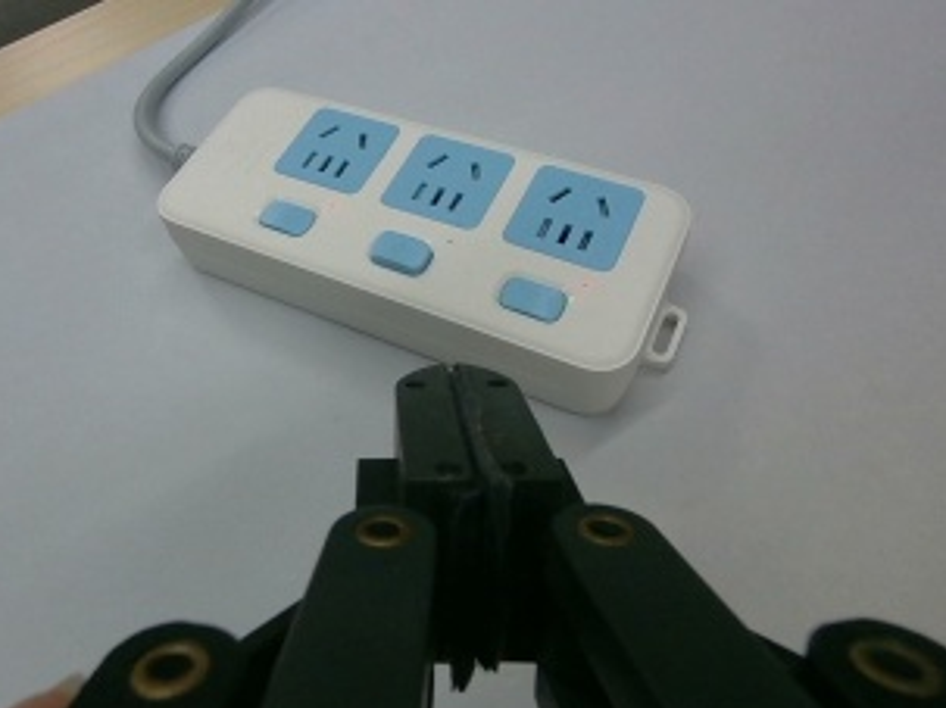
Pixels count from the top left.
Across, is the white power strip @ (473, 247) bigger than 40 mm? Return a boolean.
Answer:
True
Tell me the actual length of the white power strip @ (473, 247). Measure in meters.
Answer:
0.175 m or so.
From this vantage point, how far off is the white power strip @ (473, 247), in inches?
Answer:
Somewhere near 8.0 in.
